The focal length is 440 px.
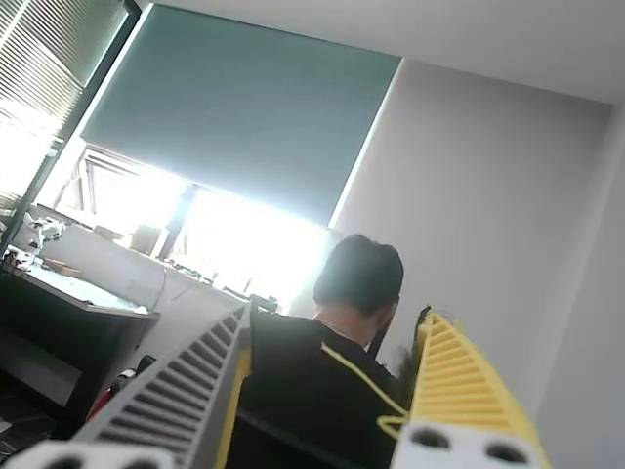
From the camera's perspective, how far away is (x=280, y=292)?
75.02 inches

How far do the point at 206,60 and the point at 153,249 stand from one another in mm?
928

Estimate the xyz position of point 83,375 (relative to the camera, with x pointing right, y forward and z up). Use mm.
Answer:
(-937, 1914, -628)

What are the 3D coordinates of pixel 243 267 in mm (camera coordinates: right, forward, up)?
(-260, 1978, -170)

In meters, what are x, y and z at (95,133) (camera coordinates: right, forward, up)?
(-0.996, 2.150, 0.461)

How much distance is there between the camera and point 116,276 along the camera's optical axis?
2.107 m

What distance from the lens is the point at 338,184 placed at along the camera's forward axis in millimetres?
1819

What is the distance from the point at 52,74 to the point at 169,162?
1.904 feet

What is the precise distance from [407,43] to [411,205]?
0.642 metres

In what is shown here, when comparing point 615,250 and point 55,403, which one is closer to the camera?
point 615,250

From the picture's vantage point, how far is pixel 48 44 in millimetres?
1784

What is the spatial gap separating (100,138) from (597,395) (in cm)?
221.2

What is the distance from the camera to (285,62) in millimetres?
2008

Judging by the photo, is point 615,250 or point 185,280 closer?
point 615,250

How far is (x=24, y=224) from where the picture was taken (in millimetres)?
2057

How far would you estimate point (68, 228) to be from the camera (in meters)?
2.226

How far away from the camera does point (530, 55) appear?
155.0cm

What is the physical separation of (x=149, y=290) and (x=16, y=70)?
103.4cm

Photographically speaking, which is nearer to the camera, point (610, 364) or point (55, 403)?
point (610, 364)

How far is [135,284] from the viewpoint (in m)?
2.075

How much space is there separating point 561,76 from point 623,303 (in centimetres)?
81.4
